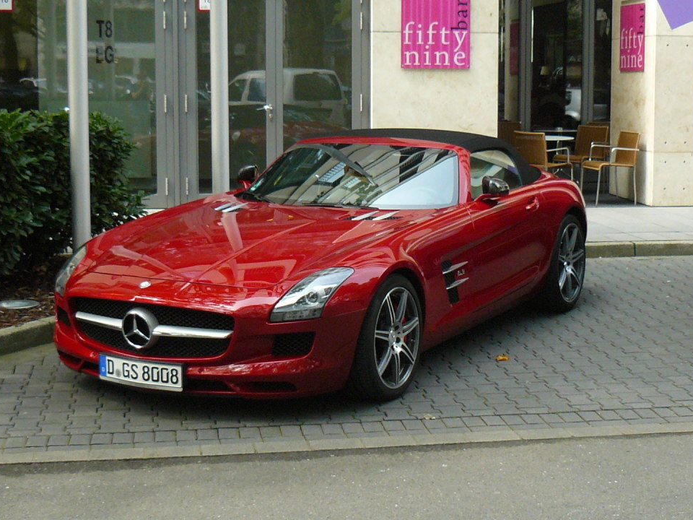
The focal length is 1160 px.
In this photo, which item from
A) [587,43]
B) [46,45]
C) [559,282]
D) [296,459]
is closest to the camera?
[296,459]

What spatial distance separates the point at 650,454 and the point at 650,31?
10157 millimetres

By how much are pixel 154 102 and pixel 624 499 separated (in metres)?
10.1

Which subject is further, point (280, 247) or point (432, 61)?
point (432, 61)

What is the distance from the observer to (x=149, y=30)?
45.6 ft

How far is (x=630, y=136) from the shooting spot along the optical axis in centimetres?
1498

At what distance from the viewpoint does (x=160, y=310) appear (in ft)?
19.5

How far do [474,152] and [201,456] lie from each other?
131 inches

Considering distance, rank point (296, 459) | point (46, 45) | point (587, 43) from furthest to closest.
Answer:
point (587, 43) > point (46, 45) > point (296, 459)

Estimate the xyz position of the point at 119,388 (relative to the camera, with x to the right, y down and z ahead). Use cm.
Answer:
(-129, 73, 661)

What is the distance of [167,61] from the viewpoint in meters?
13.9

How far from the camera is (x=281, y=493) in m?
5.00

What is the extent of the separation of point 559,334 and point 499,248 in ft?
3.22

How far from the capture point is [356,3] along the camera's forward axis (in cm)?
1438

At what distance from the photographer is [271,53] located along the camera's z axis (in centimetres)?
1418

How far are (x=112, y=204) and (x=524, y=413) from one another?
468 cm

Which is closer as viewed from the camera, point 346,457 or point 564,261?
point 346,457

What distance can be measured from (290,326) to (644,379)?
7.79 ft

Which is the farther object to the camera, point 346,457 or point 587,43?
point 587,43

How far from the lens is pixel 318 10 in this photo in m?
14.3

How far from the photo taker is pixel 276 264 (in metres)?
6.14

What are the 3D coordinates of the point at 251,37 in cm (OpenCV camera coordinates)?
(-116, -270, 1418)

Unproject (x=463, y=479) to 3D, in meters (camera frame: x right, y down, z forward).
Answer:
(0.52, 0.98, 5.19)
